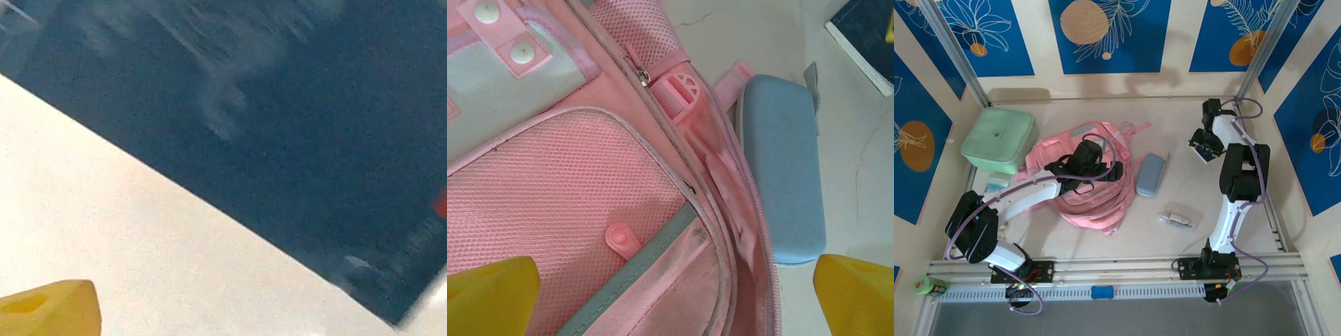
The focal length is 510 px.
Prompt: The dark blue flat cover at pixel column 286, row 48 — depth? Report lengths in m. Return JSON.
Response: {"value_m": 0.118}

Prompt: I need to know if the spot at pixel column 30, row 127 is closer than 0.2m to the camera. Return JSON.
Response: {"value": true}

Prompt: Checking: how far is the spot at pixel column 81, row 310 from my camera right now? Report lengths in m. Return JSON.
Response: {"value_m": 0.092}

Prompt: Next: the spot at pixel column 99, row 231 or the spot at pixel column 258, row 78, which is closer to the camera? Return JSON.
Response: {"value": "spot at pixel column 258, row 78"}

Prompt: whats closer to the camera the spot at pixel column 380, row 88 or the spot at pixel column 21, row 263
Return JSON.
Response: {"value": "spot at pixel column 380, row 88"}

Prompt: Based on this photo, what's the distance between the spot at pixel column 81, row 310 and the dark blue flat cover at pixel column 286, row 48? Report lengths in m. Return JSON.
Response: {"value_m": 0.071}

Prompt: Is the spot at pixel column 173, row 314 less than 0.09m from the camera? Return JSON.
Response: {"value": false}

